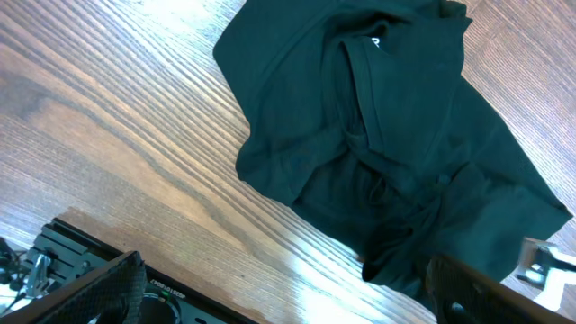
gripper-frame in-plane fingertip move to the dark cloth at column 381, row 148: 9.2 centimetres right, 4.3 centimetres down.
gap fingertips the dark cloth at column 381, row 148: 21.9 centimetres.
